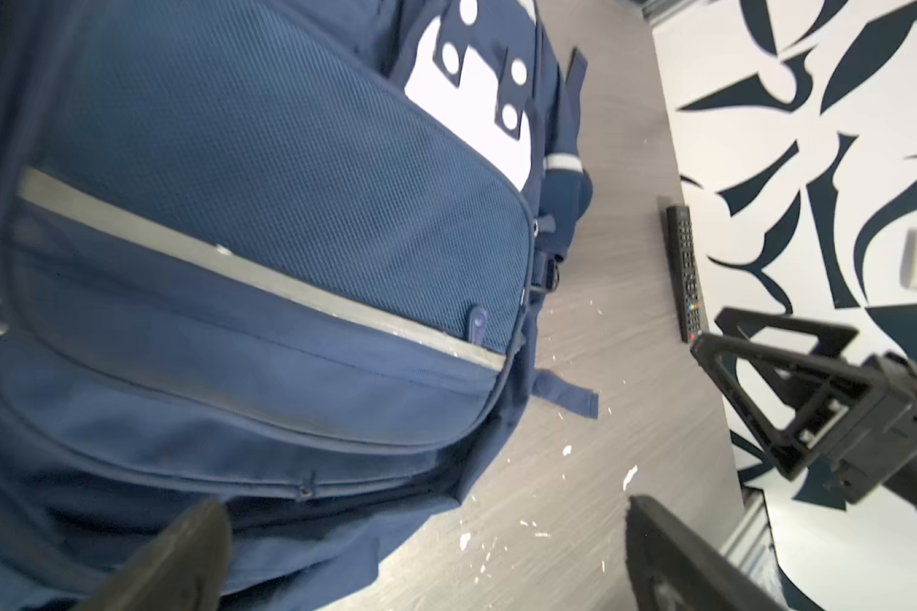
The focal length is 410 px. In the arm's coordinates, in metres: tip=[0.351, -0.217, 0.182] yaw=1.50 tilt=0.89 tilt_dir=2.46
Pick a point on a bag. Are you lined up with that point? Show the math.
Bag: pixel (204, 183)
Spot straight below the gripper: (266, 464)
Error right in the image ≈ -0.040 m
Error up in the image ≈ 0.103 m
Image right, in the arm's axes = (cos(yaw), sin(yaw)) = (cos(1.50), sin(1.50)) = (0.071, 0.997)
Image up, in the arm's axes = (-sin(yaw), cos(yaw)) = (-0.997, 0.071)
Move = error right · image right + error up · image up = -0.040 · (0.071, 0.997) + 0.103 · (-0.997, 0.071) = (-0.106, -0.033) m
Goal = tip + move = (0.351, -0.217) + (-0.106, -0.033) = (0.245, -0.250) m
Distance to move = √((-0.106)² + (-0.033)²) = 0.111 m
Lined up (within 0.02 m)? 0.111 ≥ 0.02, so no
